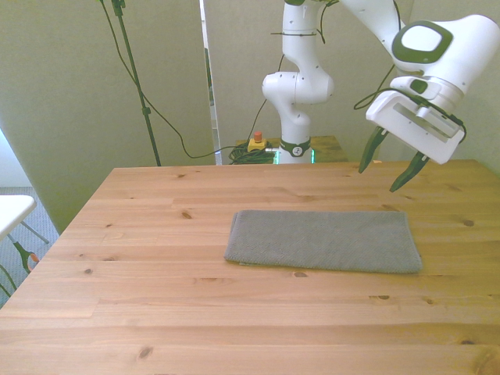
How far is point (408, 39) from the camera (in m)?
0.609
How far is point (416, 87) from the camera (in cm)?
58.2
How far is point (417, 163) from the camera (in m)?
0.648
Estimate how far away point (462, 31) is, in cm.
57.0
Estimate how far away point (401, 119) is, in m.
0.612
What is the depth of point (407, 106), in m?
0.608
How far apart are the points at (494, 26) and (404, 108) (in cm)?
19.6
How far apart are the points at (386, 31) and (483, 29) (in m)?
0.234
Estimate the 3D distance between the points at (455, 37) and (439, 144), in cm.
20.0
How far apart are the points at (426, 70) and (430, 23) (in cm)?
8.5
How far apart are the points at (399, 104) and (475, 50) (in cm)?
14.9
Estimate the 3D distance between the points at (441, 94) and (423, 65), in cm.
7.4
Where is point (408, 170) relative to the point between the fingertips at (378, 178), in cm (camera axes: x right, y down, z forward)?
5.7, -1.6, -1.3
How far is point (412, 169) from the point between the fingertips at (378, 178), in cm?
7.1
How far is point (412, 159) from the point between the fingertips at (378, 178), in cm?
8.0
